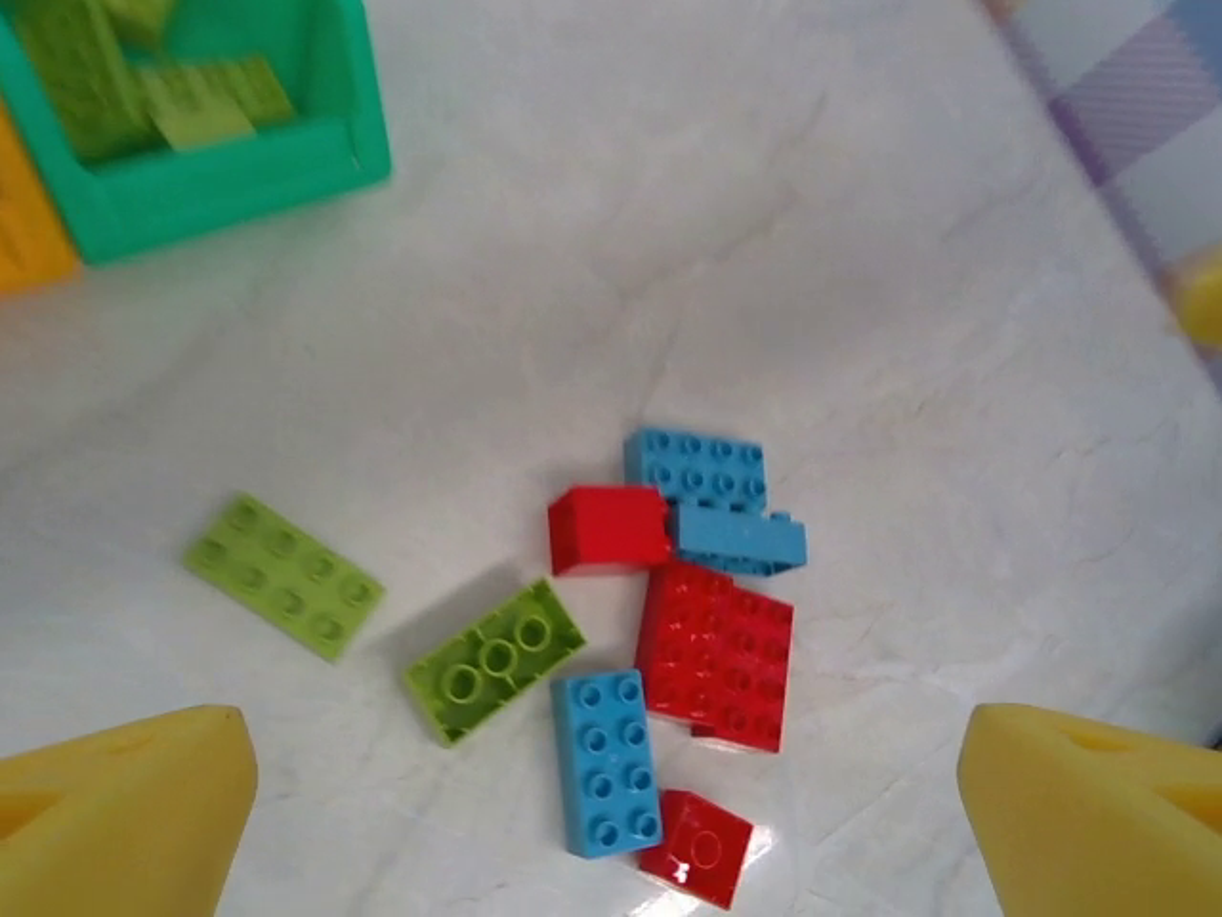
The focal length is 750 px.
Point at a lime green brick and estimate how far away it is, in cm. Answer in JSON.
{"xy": [252, 554], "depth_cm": 26.3}
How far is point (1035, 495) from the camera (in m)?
0.45
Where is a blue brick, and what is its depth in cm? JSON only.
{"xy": [608, 788], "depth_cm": 27.4}
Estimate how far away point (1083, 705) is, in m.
0.41
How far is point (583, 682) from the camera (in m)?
0.28
